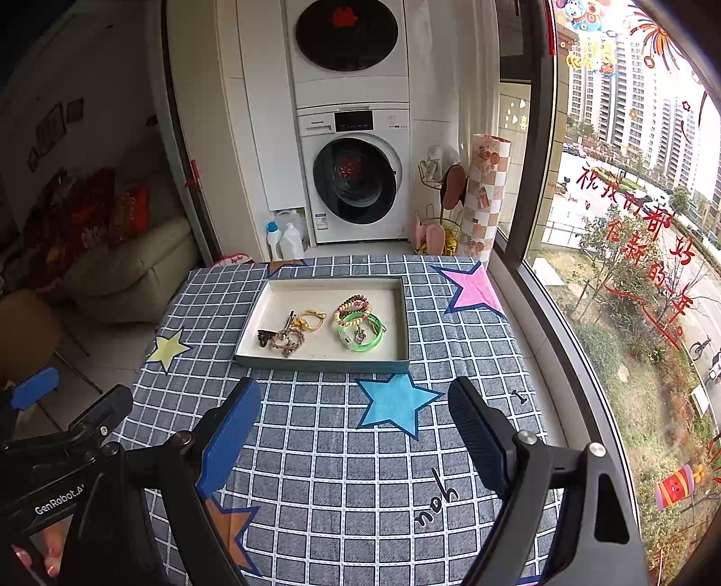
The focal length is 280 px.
Prompt: Find out if the point at column 295, row 367 is farther than 7.5 in from the camera
Response: yes

Prompt: I'd like the distance from the camera to the light-blue star @ column 394, row 404.
Response: The depth is 15.6 in.

Prompt: Estimate depth: the point at column 426, row 391.
Response: Somewhere near 15.9 in.

Prompt: Find the difference in distance from the camera, the point at column 413, row 85 versus the point at column 235, row 481.
Response: Around 30.5 in deeper.

Prompt: From this vantage point, how far off is the point at column 386, row 518?
Response: Estimated at 10.7 in.

Prompt: Does the point at column 194, row 309 or the point at column 166, row 217 sit farther from the camera?
Response: The point at column 166, row 217 is the farther one.

Prompt: Estimate how far the point at column 295, row 367 lies from the light-blue star @ column 394, row 404 in the physical scene.
Response: I'd say 6.7 in.

